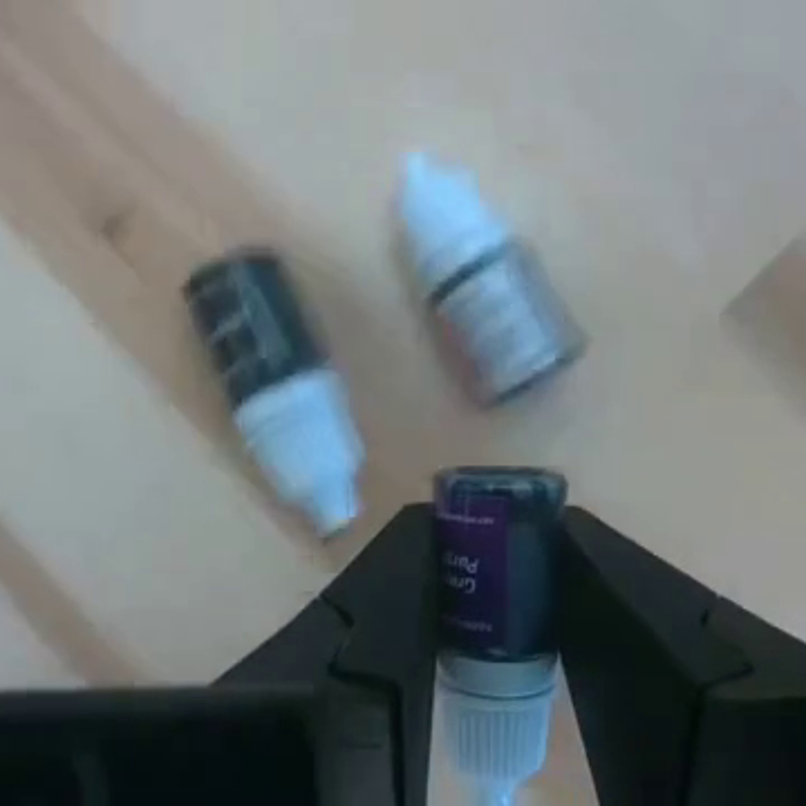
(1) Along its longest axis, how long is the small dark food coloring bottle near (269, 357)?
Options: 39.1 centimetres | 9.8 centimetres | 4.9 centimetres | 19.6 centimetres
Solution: 4.9 centimetres
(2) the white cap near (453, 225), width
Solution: 1.5 centimetres
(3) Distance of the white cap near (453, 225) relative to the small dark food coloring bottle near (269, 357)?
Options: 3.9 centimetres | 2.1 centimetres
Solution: 3.9 centimetres
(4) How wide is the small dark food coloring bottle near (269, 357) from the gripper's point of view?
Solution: 1.8 centimetres
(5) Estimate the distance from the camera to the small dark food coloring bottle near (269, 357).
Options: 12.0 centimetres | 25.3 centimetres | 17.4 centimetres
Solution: 12.0 centimetres
